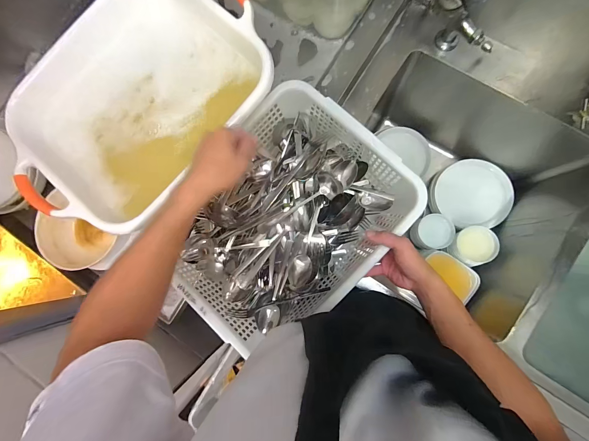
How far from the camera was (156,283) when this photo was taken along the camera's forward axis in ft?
1.125

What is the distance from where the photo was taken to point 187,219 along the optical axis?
371 mm

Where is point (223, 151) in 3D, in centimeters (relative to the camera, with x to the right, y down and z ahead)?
(-9.7, -9.4, 38.8)

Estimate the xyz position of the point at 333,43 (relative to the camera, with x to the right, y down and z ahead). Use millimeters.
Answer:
(90, -411, 656)

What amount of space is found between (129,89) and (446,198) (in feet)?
2.908

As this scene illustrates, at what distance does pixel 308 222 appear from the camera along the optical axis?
515 mm

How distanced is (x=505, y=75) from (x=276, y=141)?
562mm

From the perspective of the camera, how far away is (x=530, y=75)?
0.643 meters

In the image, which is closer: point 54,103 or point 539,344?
point 54,103

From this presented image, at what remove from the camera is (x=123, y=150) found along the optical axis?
0.545 m

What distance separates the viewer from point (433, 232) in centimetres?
88.4

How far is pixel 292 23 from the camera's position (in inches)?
26.36

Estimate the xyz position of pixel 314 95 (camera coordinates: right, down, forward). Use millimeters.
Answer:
(36, -222, 502)

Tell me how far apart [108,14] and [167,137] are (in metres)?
0.240

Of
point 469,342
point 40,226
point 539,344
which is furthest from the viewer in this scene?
point 539,344

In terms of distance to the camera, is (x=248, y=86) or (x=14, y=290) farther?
(x=14, y=290)

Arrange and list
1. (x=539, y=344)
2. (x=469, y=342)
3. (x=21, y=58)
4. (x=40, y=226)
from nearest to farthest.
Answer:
1. (x=469, y=342)
2. (x=40, y=226)
3. (x=21, y=58)
4. (x=539, y=344)

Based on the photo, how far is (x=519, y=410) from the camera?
0.338 meters

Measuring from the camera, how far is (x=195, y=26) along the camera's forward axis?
1.742 feet

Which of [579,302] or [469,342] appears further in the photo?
[579,302]

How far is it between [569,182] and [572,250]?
251 mm

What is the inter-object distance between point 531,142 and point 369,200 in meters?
0.596

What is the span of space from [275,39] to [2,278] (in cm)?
80.0
